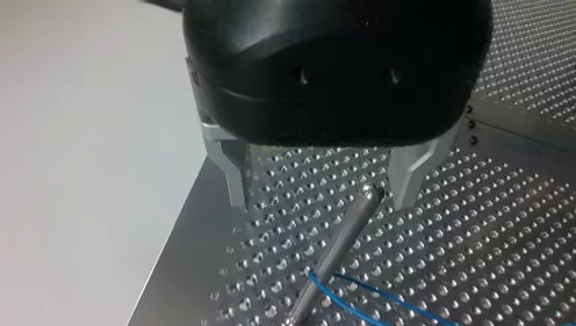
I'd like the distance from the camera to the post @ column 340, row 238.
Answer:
0.220 m
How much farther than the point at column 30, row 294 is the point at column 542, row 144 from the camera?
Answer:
0.252 m
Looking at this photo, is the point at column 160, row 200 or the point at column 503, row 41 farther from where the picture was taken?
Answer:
the point at column 503, row 41
